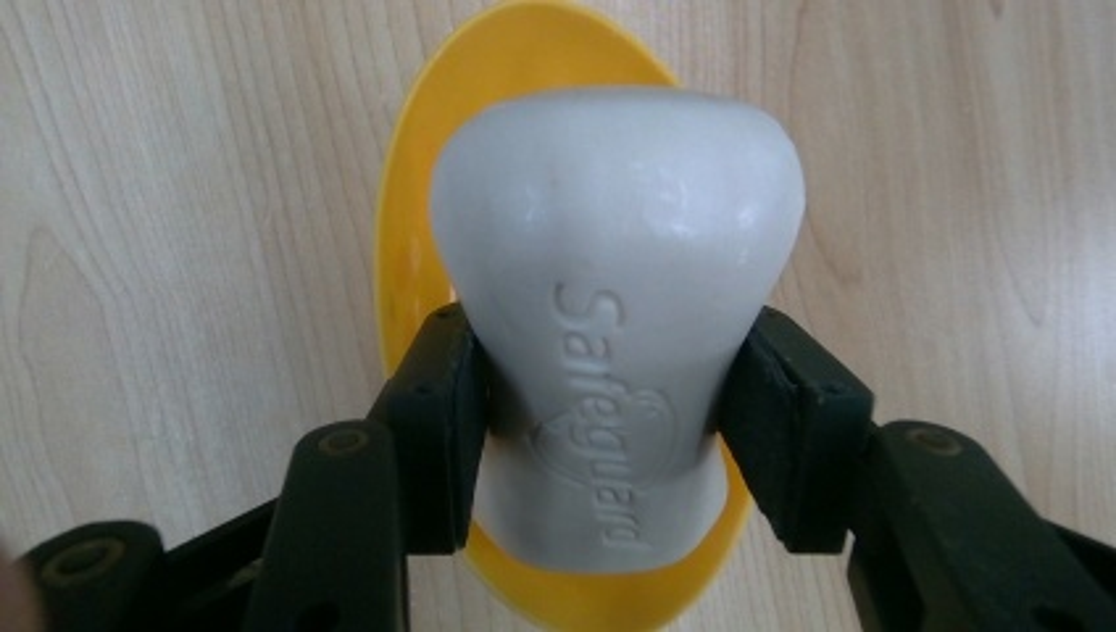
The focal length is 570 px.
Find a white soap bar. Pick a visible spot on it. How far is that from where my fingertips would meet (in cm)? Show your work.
Where the fingertips would meet: at (602, 349), depth ≈ 11.2 cm
White soap bar: at (617, 198), depth ≈ 6.8 cm
Forward = object depth - fingertip depth = 6.8 - 11.2 = -4.4 cm
Right of the fingertips ≈ -0.2 cm
Down from the fingertips ≈ -2.0 cm
Total distance = √(forward² + right² + down²) = √((-4.4)² + (-0.2)² + (-2.0)²) = 4.8 cm
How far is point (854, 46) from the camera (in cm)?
16.9
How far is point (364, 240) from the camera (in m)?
0.16
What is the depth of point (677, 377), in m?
0.08
